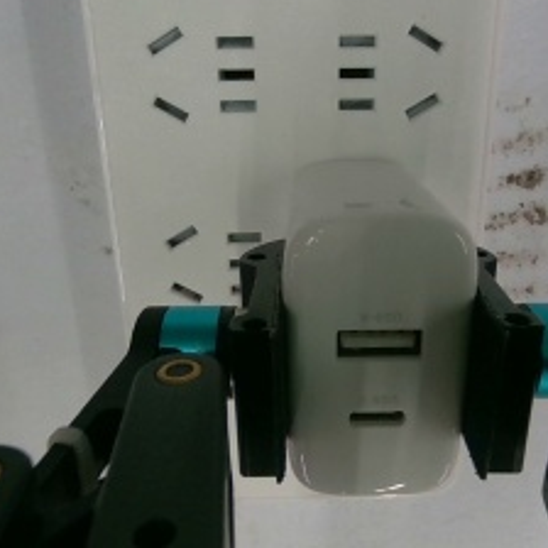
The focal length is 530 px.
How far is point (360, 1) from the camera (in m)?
0.106
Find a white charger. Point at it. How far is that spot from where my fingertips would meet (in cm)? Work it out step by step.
Where the fingertips would meet: pixel (349, 284), depth ≈ 11.2 cm
White charger: pixel (377, 258), depth ≈ 7.8 cm
Forward = object depth - fingertip depth = 7.8 - 11.2 = -3.4 cm
Right of the fingertips ≈ 0.1 cm
Down from the fingertips ≈ -0.6 cm
Distance = sqrt(forward^2 + right^2 + down^2) = sqrt((-3.4)^2 + 0.1^2 + (-0.6)^2) = 3.5 cm
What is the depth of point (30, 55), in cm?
13.4
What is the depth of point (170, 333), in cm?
8.4
